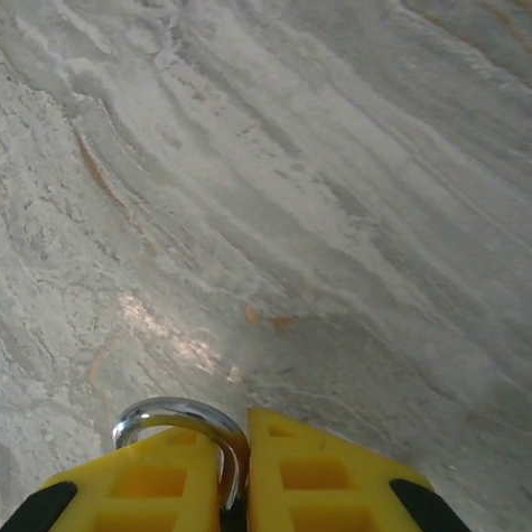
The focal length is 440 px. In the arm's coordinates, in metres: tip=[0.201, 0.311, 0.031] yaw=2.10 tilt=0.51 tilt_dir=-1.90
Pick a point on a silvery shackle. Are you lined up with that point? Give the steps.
Silvery shackle: pixel (177, 418)
Where the gripper would land: (233, 434)
Offset right in the picture ≈ -0.006 m
Offset up in the picture ≈ 0.008 m
Picture right, in the arm's axes = (cos(yaw), sin(yaw)) = (cos(2.10), sin(2.10)) = (-0.505, 0.863)
Picture up, in the arm's axes = (-sin(yaw), cos(yaw)) = (-0.863, -0.505)
Move = offset right × picture right + offset up × picture up = -0.006 × (-0.505, 0.863) + 0.008 × (-0.863, -0.505) = (-0.004, -0.009) m
Target = tip + move = (0.201, 0.311) + (-0.004, -0.009) = (0.197, 0.302) m
Distance to move = √((-0.004)² + (-0.009)²) = 0.010 m
Lined up (within 0.02 m)? 0.010 < 0.02, so yes
